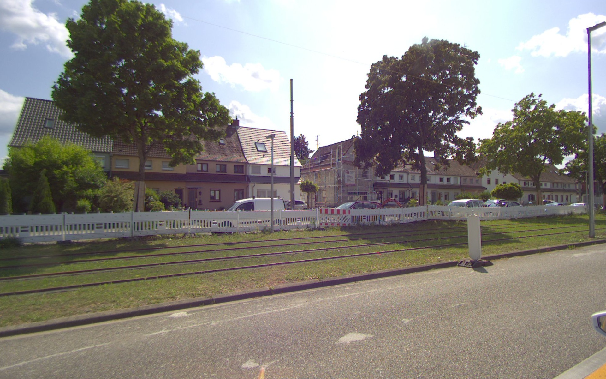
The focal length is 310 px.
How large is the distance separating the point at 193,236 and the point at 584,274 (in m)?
11.8

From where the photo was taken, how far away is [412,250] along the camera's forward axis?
30.4 feet

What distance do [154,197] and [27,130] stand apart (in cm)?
1218

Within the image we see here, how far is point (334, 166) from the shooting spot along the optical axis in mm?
39968

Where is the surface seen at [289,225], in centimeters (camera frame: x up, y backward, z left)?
(-167, -1583, 80)

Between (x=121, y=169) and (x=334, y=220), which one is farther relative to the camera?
(x=121, y=169)

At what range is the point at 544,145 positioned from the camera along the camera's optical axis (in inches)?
1127

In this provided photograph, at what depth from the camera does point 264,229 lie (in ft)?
48.1

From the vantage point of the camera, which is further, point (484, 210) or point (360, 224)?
point (484, 210)

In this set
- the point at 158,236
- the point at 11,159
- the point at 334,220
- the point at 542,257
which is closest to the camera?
the point at 542,257

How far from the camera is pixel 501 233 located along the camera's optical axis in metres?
13.9

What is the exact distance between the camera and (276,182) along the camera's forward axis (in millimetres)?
35584

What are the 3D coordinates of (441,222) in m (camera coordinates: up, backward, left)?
(-1.85, -19.55, -8.55)

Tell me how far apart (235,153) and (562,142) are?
32314mm

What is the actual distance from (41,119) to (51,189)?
31.7 ft

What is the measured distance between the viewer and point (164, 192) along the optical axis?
2646 centimetres

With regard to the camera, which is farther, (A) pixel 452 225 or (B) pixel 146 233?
(A) pixel 452 225

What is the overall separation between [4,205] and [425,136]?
88.0 feet

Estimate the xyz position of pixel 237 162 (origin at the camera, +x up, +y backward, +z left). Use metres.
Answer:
(3.04, -33.45, 7.34)

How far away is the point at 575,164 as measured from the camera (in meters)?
39.9

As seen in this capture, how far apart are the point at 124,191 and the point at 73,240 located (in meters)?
9.57

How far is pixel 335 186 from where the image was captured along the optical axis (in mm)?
39748

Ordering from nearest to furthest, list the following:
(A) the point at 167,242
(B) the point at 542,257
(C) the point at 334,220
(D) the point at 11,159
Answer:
(B) the point at 542,257 → (A) the point at 167,242 → (C) the point at 334,220 → (D) the point at 11,159
